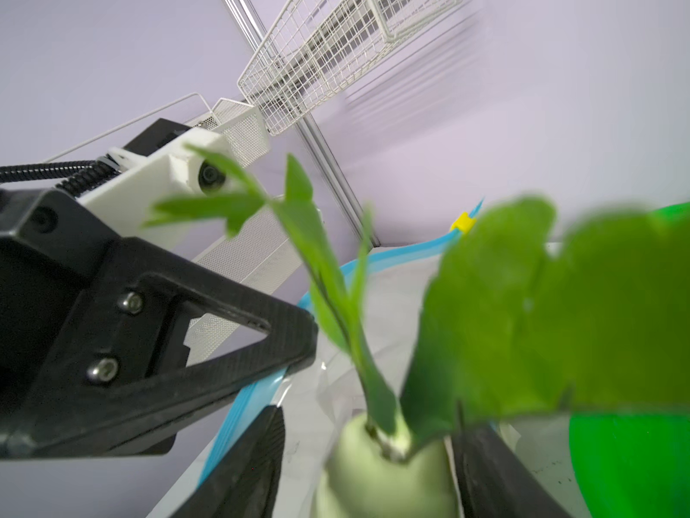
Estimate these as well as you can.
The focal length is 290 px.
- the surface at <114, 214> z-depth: 13.5 cm.
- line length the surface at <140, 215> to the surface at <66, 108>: 44.9 cm.
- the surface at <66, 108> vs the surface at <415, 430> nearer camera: The surface at <415, 430>.
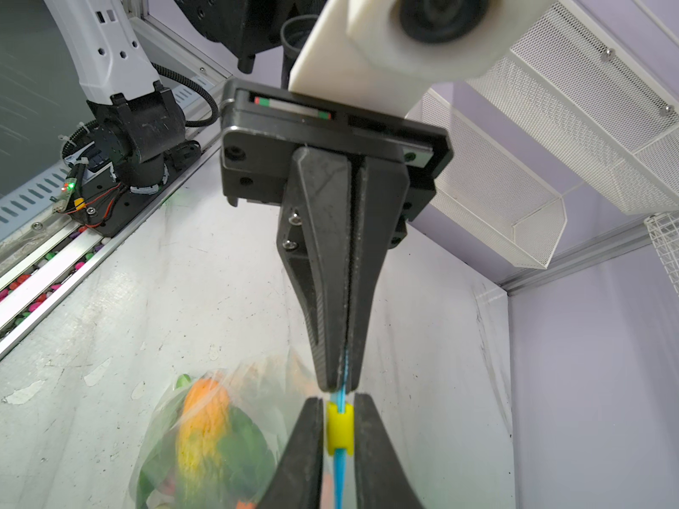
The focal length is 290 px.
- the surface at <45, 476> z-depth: 27.0 cm.
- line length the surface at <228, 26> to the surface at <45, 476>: 40.1 cm.
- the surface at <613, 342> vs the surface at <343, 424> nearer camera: The surface at <343, 424>.
